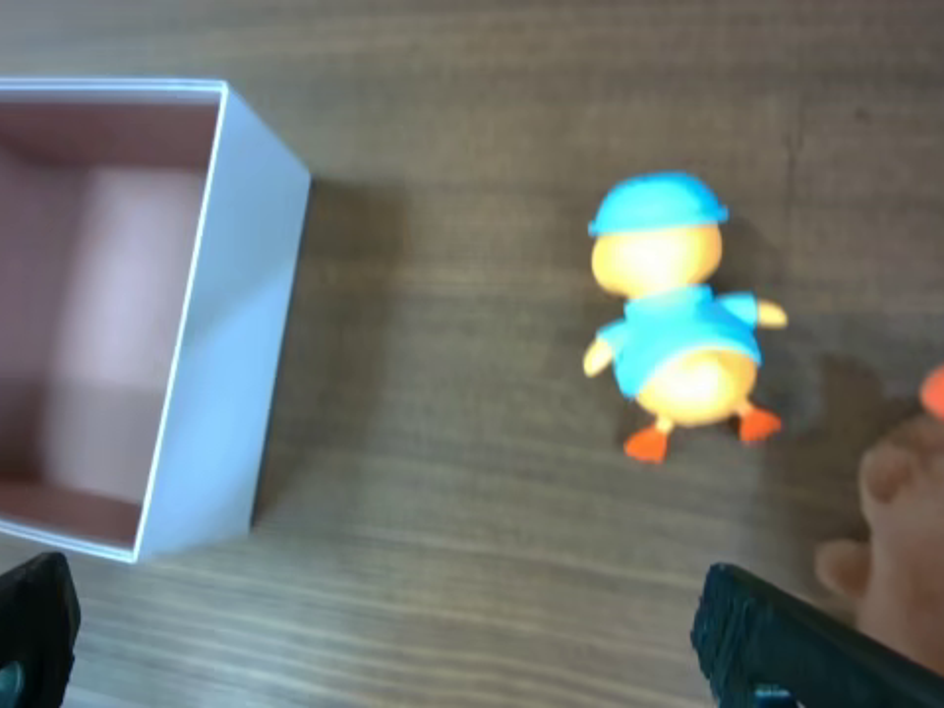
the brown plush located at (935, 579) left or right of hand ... right
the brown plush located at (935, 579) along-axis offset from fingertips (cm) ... 8.2
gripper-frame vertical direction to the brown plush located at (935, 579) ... down
